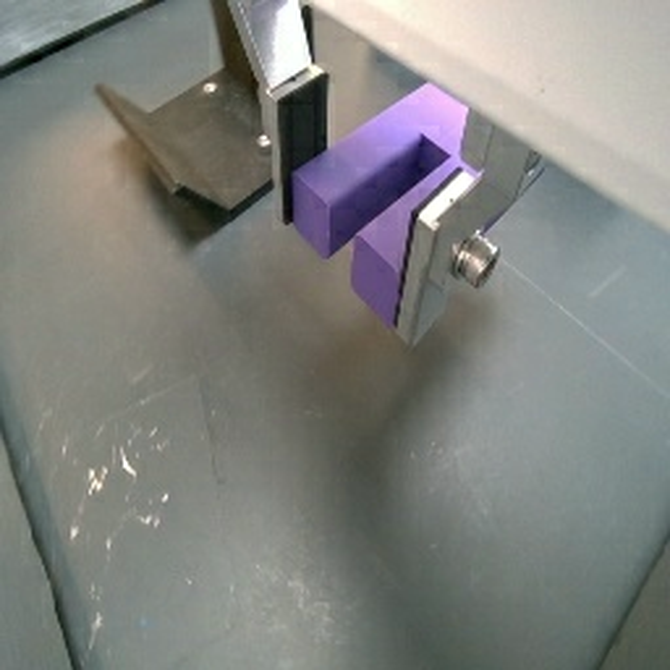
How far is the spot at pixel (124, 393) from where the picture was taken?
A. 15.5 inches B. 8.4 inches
B. 8.4 inches
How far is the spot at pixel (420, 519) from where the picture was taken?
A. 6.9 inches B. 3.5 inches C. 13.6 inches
A. 6.9 inches
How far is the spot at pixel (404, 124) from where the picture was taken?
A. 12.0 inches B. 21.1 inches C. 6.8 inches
C. 6.8 inches
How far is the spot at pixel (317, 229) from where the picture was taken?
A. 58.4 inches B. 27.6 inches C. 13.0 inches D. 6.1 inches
D. 6.1 inches
